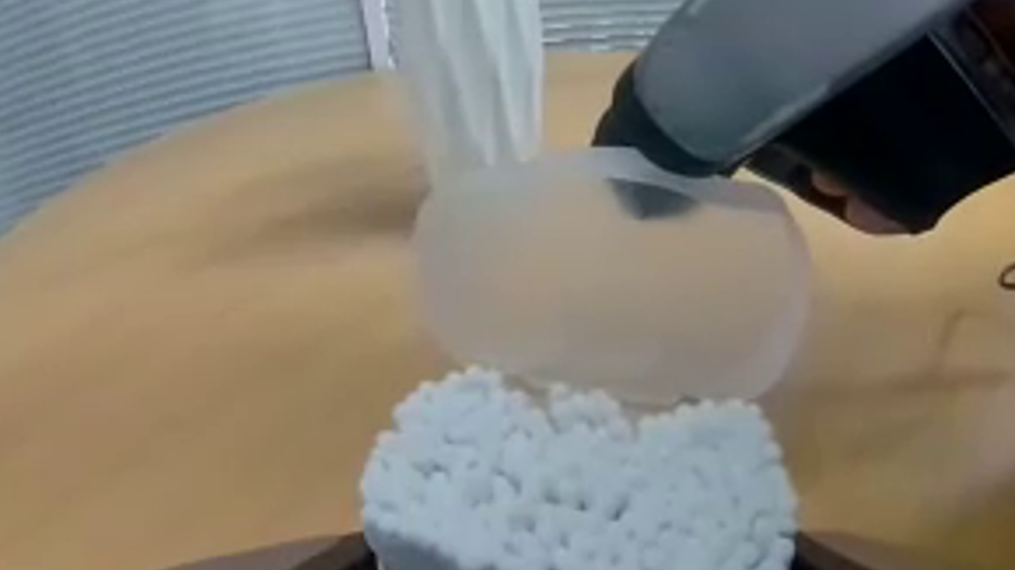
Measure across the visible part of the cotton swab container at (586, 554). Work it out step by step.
Physical span ≈ 5.9 cm
Edges: (393, 421), (774, 444)
Apparent span = √((774 − 393)² + (444 − 421)²) = 382 px
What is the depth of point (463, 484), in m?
0.07
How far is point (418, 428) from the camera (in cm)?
7.8
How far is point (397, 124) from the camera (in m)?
0.51
